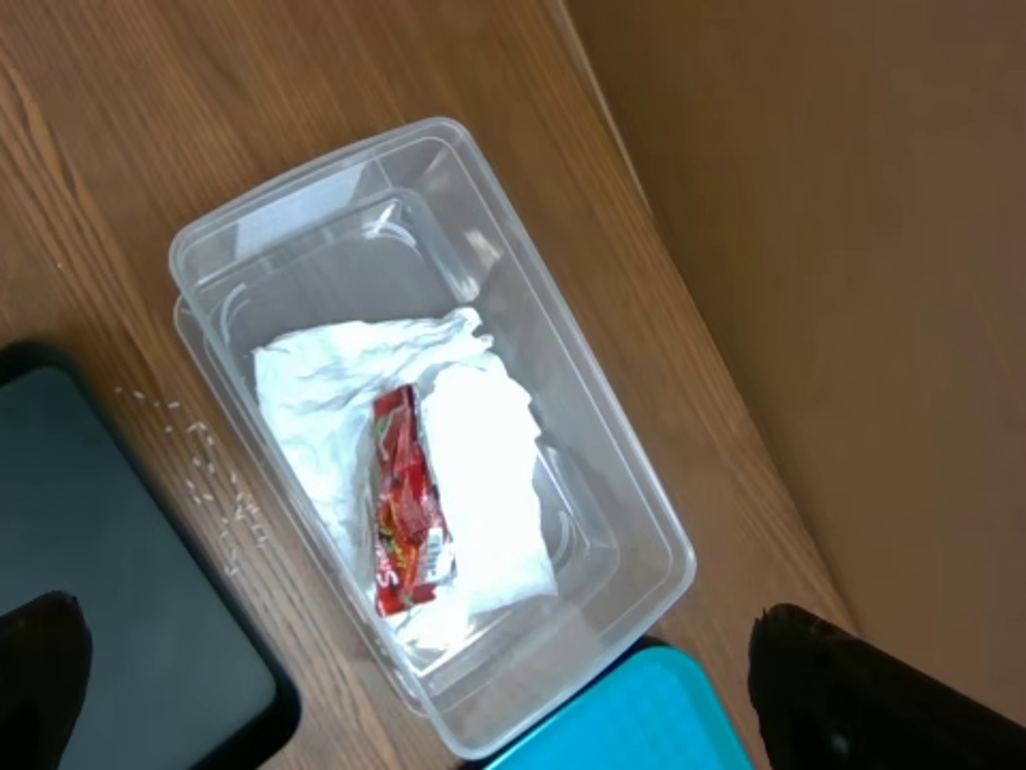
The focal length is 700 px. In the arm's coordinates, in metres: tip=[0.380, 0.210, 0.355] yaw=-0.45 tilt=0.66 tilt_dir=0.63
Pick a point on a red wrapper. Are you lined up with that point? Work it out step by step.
Red wrapper: pixel (413, 548)
Where the gripper would land if lowered vertically: (219, 502)
Gap right in the image ≈ 0.107 m
Gap up in the image ≈ -0.025 m
Image right, in the arm's axes = (cos(yaw), sin(yaw)) = (cos(-0.45), sin(-0.45)) = (0.900, -0.435)
Image up, in the arm's axes = (-sin(yaw), cos(yaw)) = (0.435, 0.900)
Move = gap right · image right + gap up · image up = 0.107 · (0.900, -0.435) + (-0.025) · (0.435, 0.900) = (0.085, -0.069) m
Target = tip + move = (0.380, 0.210) + (0.085, -0.069) = (0.465, 0.141) m
Distance to move = √(0.085² + (-0.069)²) = 0.109 m
Lined up (within 0.02 m)? 0.109 ≥ 0.02, so no
